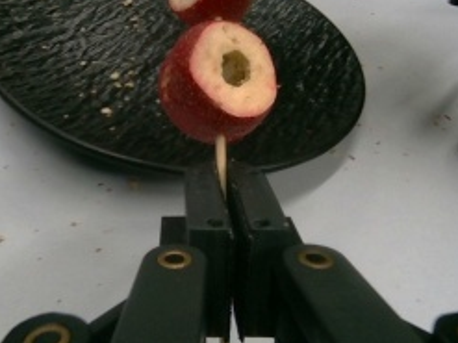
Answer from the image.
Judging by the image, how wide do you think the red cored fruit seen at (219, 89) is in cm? about 2.7 centimeters
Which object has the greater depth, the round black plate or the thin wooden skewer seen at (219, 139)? the round black plate
